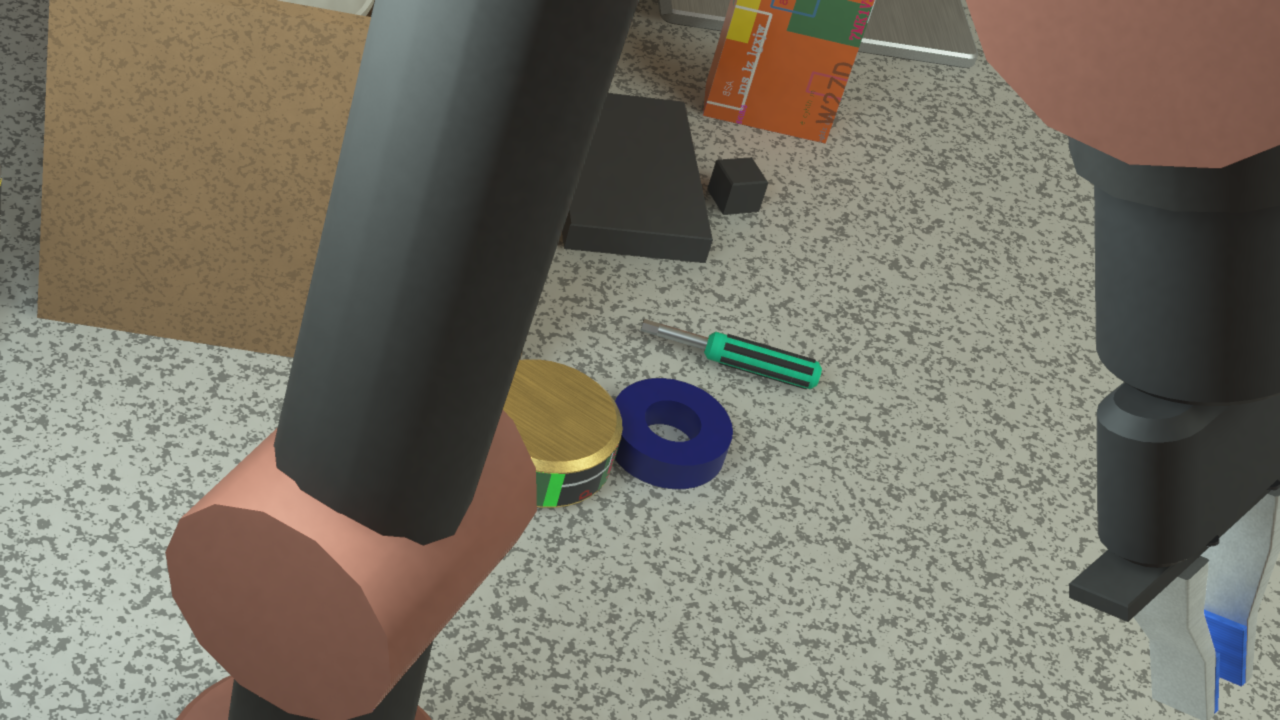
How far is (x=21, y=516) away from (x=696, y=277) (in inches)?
17.33

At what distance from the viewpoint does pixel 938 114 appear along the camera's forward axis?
1.47m

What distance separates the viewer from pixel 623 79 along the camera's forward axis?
141.5 cm

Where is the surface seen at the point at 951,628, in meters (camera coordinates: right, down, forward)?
(0.165, 0.142, 1.107)

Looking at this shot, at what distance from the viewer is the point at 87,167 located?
105.9 centimetres

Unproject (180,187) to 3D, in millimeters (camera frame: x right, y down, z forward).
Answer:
(-235, -88, 1068)

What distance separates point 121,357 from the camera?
3.669ft

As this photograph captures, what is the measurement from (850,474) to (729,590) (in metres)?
0.12

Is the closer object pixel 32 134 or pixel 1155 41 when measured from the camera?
pixel 1155 41

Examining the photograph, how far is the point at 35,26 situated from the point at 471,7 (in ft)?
2.62

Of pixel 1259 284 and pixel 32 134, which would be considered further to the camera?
pixel 32 134

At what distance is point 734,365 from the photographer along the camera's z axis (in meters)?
1.21

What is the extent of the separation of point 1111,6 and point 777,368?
28.40 inches

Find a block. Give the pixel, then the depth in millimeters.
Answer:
(737, 186), 1313 millimeters

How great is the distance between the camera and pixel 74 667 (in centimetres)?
96.6

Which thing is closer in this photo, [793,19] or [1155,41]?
[1155,41]

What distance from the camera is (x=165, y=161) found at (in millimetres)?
1056

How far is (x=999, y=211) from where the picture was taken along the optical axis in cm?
139.9

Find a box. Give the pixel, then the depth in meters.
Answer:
(640, 185), 1.298 meters
